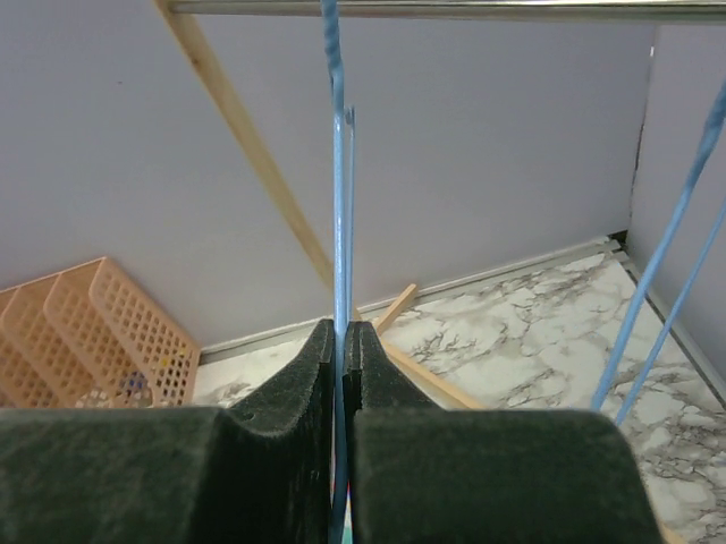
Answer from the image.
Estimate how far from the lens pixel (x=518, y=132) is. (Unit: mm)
627mm from the camera.
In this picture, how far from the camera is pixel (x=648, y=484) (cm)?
It's about 52.2cm away.
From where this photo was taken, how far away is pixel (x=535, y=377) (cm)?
It's 64.9cm away.
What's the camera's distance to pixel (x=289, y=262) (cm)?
That's 76.2cm.
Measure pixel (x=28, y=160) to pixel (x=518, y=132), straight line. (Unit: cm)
They're about 66.9cm apart.
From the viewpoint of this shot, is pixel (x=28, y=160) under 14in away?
No.
